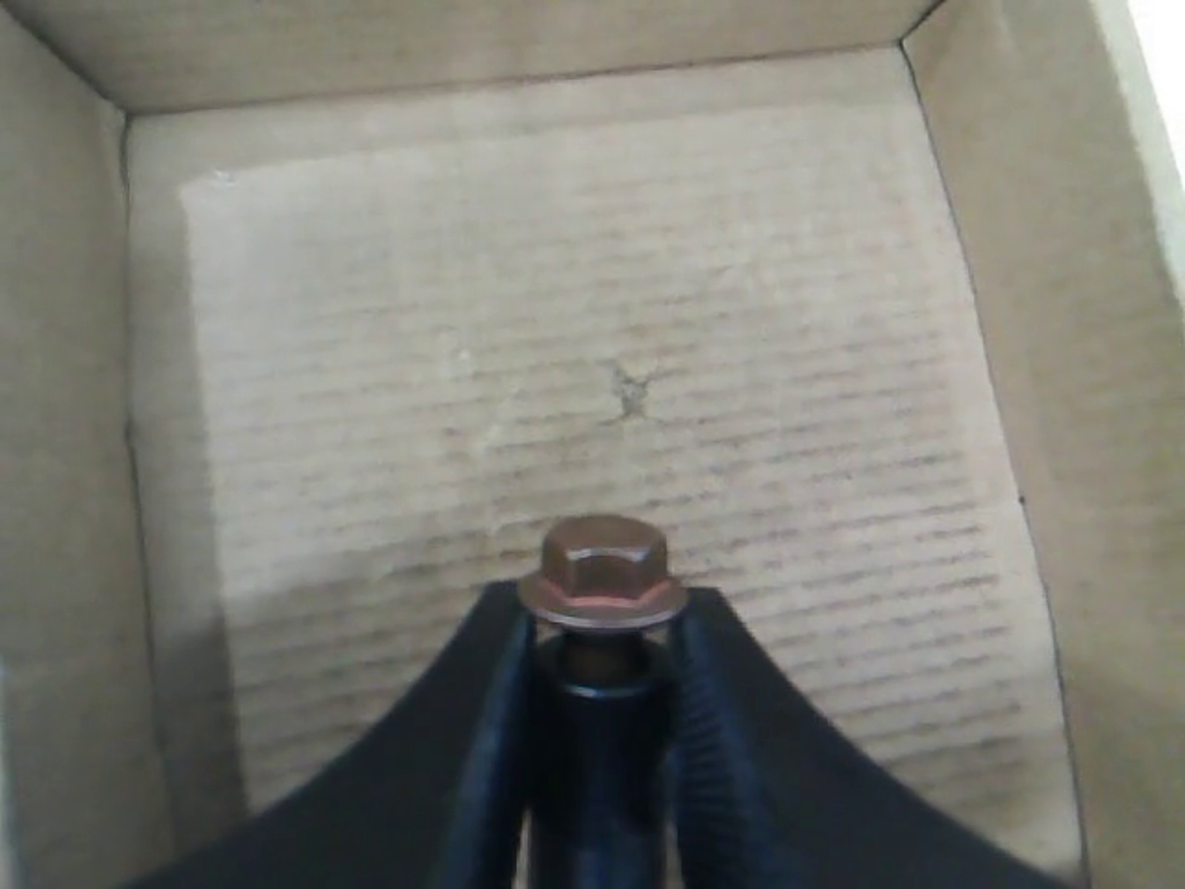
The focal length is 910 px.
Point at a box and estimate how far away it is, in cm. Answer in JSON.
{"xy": [380, 287], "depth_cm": 14.9}
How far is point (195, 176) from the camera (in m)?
0.148
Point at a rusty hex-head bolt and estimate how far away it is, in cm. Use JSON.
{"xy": [602, 578], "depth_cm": 10.3}
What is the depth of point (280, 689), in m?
0.137
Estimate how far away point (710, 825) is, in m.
0.089
